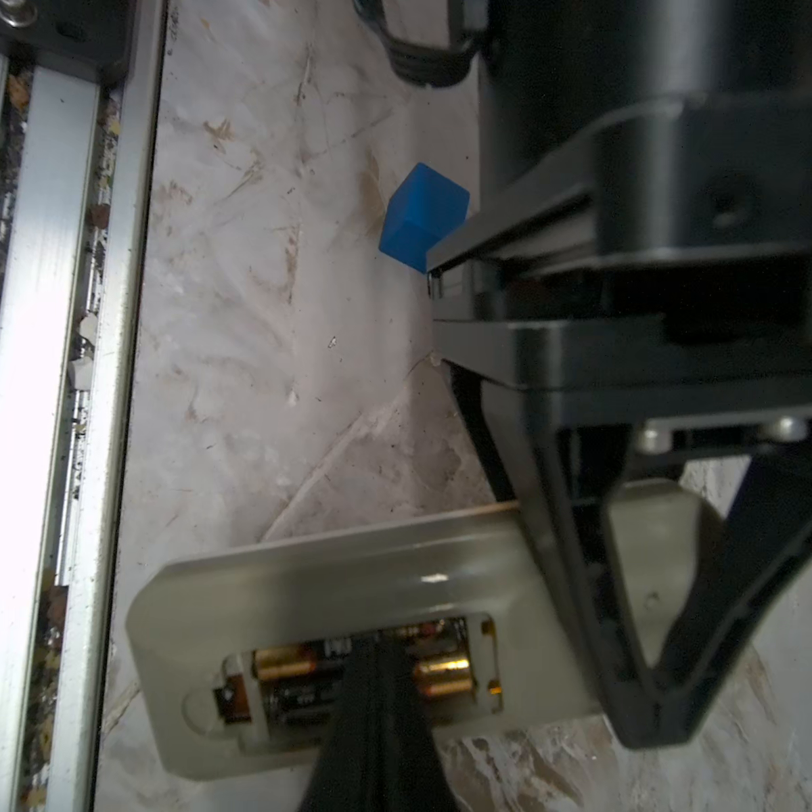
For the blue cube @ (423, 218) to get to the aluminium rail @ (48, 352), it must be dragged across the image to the left.
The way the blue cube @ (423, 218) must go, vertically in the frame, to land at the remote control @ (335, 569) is down.
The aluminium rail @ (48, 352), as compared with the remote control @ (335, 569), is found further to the left in the image.
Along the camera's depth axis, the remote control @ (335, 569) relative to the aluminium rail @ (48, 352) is closer.
